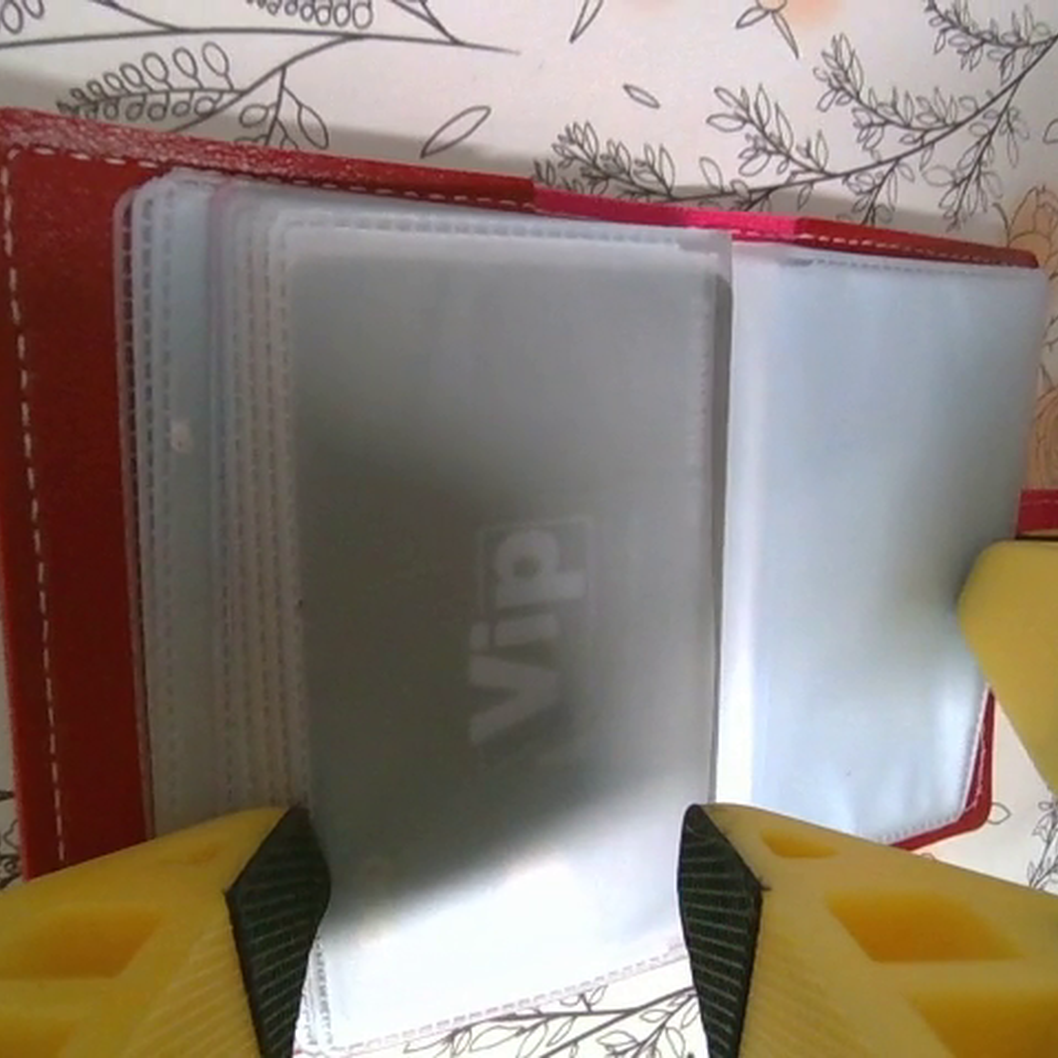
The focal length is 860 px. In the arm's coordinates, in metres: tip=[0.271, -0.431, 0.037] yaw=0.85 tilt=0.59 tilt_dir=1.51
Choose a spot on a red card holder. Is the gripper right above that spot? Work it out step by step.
Red card holder: at (47, 177)
Where the gripper would land: (470, 822)
Error right in the picture ~ -0.040 m
Error up in the picture ~ 0.068 m
Picture right, in the arm's axes = (cos(yaw), sin(yaw)) = (cos(0.85), sin(0.85)) = (0.660, 0.751)
Picture up, in the arm's axes = (-sin(yaw), cos(yaw)) = (-0.751, 0.660)
Move = error right * picture right + error up * picture up = -0.040 * (0.660, 0.751) + 0.068 * (-0.751, 0.660) = (-0.077, 0.015) m
Target = tip + move = (0.271, -0.431) + (-0.077, 0.015) = (0.194, -0.416) m
Distance to move = sqrt((-0.077)**2 + 0.015**2) = 0.078 m
Lined up (within 0.02 m)? 0.078 >= 0.02, so no
